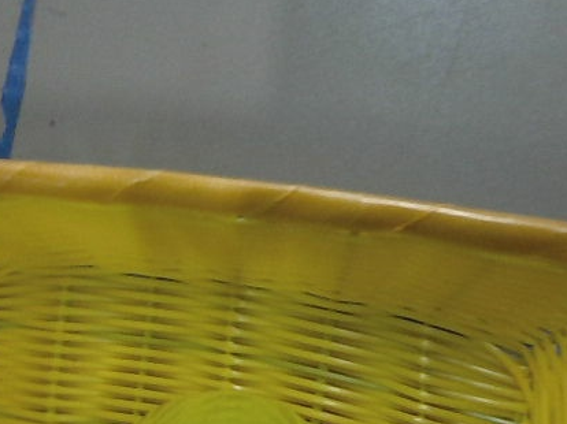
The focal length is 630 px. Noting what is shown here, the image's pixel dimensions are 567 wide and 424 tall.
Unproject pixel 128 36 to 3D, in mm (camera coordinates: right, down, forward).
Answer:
(-68, -78, 279)

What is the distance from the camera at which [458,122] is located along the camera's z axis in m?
0.26

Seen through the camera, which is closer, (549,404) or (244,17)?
(549,404)

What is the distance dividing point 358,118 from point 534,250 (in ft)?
0.34

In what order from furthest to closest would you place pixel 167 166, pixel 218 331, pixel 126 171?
pixel 167 166 > pixel 218 331 > pixel 126 171

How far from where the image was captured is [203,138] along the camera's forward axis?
0.888ft

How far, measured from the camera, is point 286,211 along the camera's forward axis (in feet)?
0.63

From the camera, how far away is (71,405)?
253mm

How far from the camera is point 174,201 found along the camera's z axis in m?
0.20

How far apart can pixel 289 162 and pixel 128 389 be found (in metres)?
0.11

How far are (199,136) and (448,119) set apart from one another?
0.10 metres

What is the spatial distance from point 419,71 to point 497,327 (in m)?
0.11

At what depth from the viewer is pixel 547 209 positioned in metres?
0.25

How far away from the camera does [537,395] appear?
22.8 cm

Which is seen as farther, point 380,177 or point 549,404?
point 380,177

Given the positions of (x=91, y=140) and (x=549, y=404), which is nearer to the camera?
(x=549, y=404)

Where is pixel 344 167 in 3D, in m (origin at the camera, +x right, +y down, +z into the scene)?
(0.025, -0.019, 0.262)

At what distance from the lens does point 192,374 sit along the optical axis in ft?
0.82

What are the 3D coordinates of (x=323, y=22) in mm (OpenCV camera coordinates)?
(17, -82, 269)

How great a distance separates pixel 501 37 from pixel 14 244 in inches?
8.25

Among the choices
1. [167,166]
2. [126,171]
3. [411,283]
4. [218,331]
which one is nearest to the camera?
[126,171]

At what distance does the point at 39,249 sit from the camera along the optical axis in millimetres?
243

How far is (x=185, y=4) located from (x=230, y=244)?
0.394 ft
